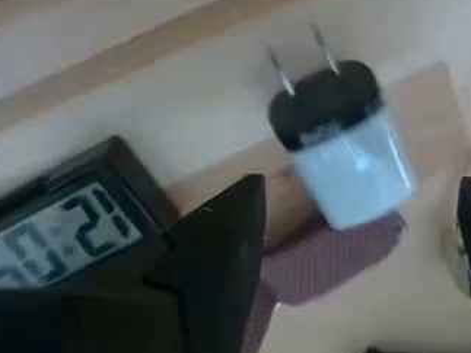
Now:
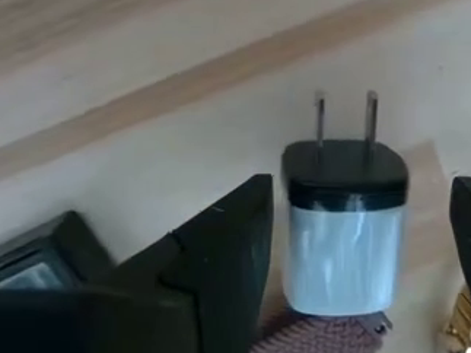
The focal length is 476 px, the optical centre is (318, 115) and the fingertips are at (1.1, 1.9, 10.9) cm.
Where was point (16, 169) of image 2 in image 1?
[60, 98]
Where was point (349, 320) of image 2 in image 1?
[366, 223]
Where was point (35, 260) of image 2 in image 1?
[90, 179]
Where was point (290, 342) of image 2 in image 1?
[314, 245]
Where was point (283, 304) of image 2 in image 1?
[308, 212]
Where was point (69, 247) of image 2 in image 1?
[119, 166]
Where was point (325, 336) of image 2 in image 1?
[345, 236]
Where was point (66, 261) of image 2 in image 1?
[119, 177]
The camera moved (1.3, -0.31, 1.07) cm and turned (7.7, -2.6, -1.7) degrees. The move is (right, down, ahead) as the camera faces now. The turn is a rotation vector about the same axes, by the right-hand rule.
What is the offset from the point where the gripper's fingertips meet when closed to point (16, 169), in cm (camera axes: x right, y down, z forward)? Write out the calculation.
Match in image 1: (60, 98)
Lens distortion: small
Without the rotation = (60, 98) rotated by (-7.7, 2.6, 1.7) degrees = (86, 155)
Disparity in x = 86 - 16 = 70 px
Pixels from centre = 86 - 318 = -232 px
Depth = (focal length * move right - pixels from centre * move ahead) / disparity = (476 * 1.3 - (-232) * 1.07) / 70 = (618.8 - (-248.24)) / 70 = 867.04 / 70 = 12.4 cm
Right of the camera = (x - centre x) * depth / focal length = (16 - 318) * 12.4 / 476 = -7.9 cm
Down from the camera = (y - centre y) * depth / focal length = (169 - 115) * 12.4 / 476 = 1.4 cm
Offset = (right, down, depth) - fingertips = (-7.9, 1.4, 12.4) - (1.1, 1.9, 10.9) = (-9.0, -0.5, 1.5) cm
Between the fingers? no
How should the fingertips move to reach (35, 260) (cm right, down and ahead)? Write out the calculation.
Match in image 1: (90, 179)
Lens distortion: small
Without the rotation = (90, 179) rotated by (-7.7, 2.6, 1.7) degrees = (108, 237)
Disparity in x = 108 - 35 = 73 px
Pixels from centre = 108 - 318 = -210 px
Depth = (focal length * move right - pixels from centre * move ahead) / disparity = (476 * 1.3 - (-210) * 1.07) / 73 = (618.8 - (-224.7)) / 73 = 843.5 / 73 = 11.6 cm
Right of the camera = (x - centre x) * depth / focal length = (35 - 318) * 11.6 / 476 = -6.9 cm
Down from the camera = (y - centre y) * depth / focal length = (260 - 115) * 11.6 / 476 = 3.5 cm
Offset = (right, down, depth) - fingertips = (-6.9, 3.5, 11.6) - (1.1, 1.9, 10.9) = (-8.0, 1.6, 0.7) cm
Between the fingers? no
